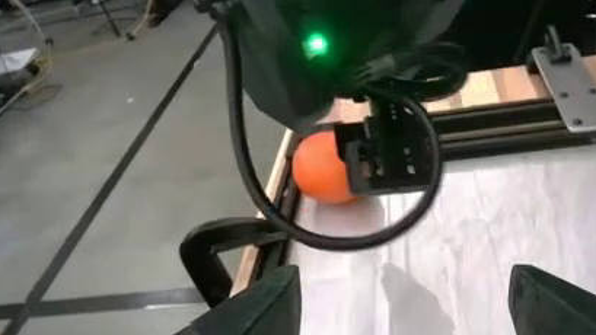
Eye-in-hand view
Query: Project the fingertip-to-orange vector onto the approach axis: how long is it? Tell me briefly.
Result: Estimated 32.7cm.
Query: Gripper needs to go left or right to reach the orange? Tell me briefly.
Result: Confirmed: left.
